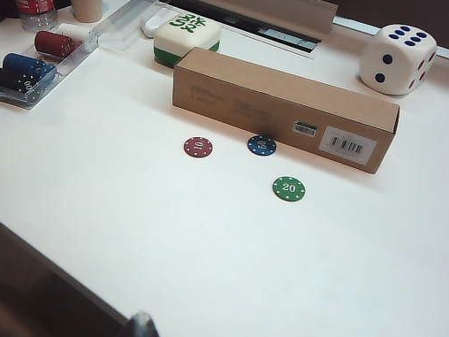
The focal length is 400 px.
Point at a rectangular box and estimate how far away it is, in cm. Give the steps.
Location: (285, 108)
Opposite edges: (173, 74), (392, 141)
Size in pixels = √((392 − 173)² + (141 − 74)²) = 229 px
Physical size ≈ 29.2 cm
Depth = focal length × physical size ÷ size in pixels = 400 × 29.2 ÷ 229 = 51.0 cm
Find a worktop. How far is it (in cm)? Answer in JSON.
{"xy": [156, 246], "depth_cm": 42.8}
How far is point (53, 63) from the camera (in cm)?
65.9
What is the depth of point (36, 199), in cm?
46.9
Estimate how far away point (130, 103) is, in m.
0.603
